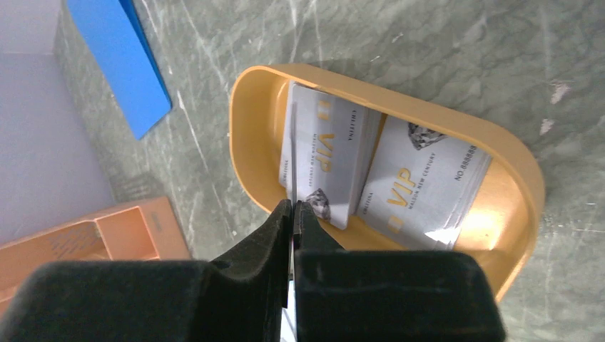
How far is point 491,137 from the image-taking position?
0.13 m

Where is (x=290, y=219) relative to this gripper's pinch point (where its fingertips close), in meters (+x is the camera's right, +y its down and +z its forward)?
(-0.001, 0.001, -0.027)

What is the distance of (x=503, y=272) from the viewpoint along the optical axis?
0.14 m

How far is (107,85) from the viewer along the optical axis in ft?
1.68

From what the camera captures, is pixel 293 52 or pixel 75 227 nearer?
pixel 293 52

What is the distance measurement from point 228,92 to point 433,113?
19.9 cm

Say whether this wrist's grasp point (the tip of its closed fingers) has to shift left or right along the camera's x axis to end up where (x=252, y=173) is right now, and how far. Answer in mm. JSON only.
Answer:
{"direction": "left", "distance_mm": 37}

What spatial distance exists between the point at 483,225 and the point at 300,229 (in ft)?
0.37

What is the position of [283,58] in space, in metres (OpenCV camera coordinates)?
(-0.018, -0.083, 0.229)

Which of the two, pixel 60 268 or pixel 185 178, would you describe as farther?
pixel 185 178

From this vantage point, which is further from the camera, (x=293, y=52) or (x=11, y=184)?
(x=11, y=184)

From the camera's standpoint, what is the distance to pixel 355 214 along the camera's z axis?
216mm

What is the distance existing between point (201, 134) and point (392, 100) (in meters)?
0.25

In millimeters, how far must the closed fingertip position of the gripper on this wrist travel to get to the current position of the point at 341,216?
63

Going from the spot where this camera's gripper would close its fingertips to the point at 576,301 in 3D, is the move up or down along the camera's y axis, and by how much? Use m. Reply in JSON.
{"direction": "down", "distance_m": 0.046}

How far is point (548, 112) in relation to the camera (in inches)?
5.28

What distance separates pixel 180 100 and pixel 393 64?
268 millimetres

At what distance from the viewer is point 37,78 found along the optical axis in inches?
27.24

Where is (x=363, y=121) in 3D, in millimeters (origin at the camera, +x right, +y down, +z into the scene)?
(31, -27, 176)

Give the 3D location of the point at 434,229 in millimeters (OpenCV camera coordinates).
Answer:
(74, 35, 180)

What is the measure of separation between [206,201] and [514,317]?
0.33 metres

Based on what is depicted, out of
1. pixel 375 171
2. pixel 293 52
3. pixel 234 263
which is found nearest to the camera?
pixel 234 263

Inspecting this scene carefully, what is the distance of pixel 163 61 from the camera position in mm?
356

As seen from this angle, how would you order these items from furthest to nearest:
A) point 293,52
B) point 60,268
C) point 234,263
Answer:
point 293,52 > point 234,263 > point 60,268

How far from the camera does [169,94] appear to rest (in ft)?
1.21

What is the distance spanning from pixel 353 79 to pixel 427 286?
0.564 feet

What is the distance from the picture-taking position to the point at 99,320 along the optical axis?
0.099 feet
